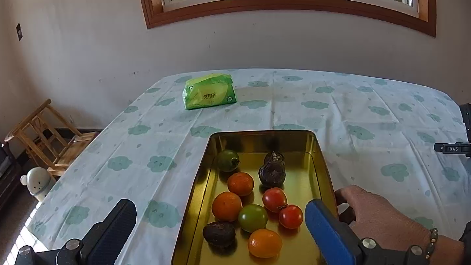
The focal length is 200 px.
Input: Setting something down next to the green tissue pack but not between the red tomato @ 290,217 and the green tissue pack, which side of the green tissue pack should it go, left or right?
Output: left
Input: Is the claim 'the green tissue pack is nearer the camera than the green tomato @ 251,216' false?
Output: yes
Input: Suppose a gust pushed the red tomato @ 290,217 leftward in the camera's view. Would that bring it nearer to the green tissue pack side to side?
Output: yes
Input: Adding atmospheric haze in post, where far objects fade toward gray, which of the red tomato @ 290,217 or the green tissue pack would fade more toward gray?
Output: the green tissue pack
